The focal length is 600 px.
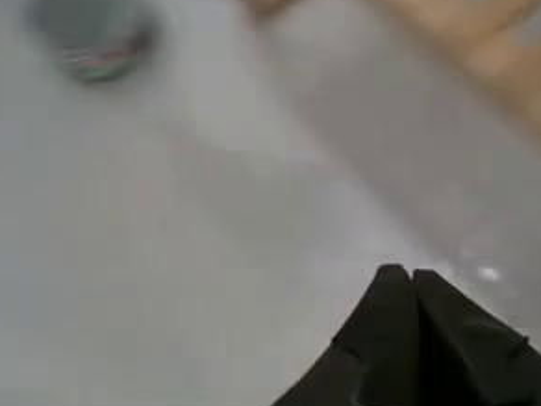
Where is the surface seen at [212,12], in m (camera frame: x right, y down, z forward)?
(-0.043, -0.147, 0.466)

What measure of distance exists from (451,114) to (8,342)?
32.0cm

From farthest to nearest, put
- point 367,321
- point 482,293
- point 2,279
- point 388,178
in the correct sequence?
point 2,279
point 388,178
point 482,293
point 367,321

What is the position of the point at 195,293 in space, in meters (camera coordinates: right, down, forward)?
(-0.045, 0.056, 0.382)

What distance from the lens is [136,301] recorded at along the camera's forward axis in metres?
0.39

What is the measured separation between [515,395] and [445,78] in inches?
13.93

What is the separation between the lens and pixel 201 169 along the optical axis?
415 mm

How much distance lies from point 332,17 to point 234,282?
0.670 ft

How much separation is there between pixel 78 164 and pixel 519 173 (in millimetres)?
303

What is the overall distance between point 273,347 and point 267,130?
0.14m

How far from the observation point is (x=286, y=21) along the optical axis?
44.2 cm

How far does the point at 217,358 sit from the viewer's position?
0.36 m

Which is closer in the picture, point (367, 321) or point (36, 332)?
point (367, 321)

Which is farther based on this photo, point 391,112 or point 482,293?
point 391,112

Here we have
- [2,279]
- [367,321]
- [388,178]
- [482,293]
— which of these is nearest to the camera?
[367,321]

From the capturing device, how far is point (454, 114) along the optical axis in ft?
1.23

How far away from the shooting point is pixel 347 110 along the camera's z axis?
39.9cm

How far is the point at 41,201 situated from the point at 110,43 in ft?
0.40

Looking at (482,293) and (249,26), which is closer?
(482,293)

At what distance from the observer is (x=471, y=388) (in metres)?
0.06

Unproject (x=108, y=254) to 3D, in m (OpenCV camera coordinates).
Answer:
(-0.104, 0.034, 0.411)

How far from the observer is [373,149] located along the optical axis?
38.3cm

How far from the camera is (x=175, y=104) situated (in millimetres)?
442
